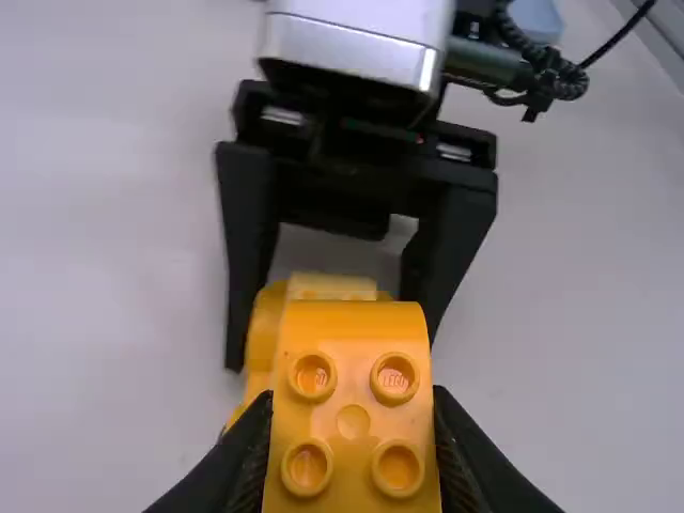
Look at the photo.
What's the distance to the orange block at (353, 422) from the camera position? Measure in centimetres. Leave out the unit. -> 8.1
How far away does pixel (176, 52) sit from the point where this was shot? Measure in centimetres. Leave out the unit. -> 32.9
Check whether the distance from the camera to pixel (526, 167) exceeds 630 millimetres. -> no
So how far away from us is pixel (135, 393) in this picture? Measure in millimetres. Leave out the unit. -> 160
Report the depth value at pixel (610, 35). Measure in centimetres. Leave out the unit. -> 45.1
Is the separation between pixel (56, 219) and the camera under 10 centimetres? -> no
